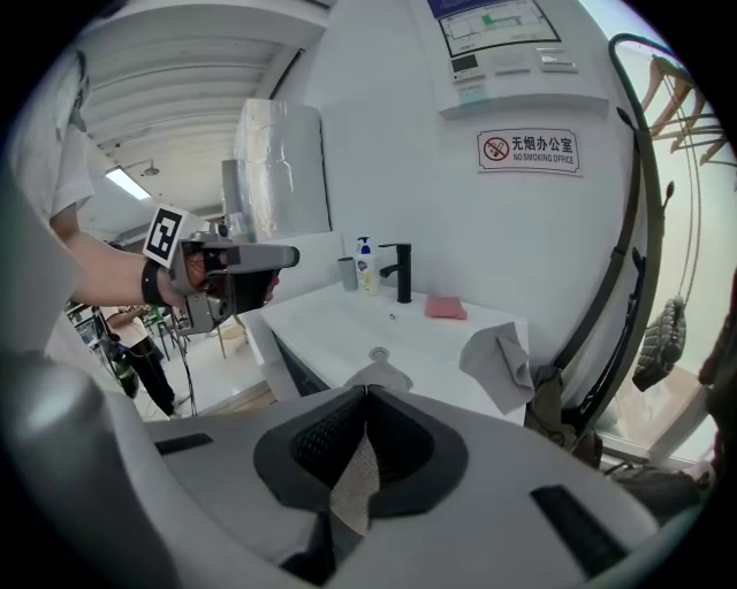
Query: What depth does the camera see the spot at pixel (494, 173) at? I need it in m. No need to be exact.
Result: Around 0.32m.
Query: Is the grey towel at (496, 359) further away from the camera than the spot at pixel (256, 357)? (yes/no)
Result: no
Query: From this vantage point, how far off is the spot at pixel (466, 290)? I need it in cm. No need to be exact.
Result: Looks like 48cm.
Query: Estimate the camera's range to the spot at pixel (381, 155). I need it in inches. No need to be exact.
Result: Depth: 21in.
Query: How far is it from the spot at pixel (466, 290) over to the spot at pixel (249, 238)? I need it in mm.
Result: Estimated: 913mm.
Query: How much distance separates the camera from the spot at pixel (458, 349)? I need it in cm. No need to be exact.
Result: 39cm or so.
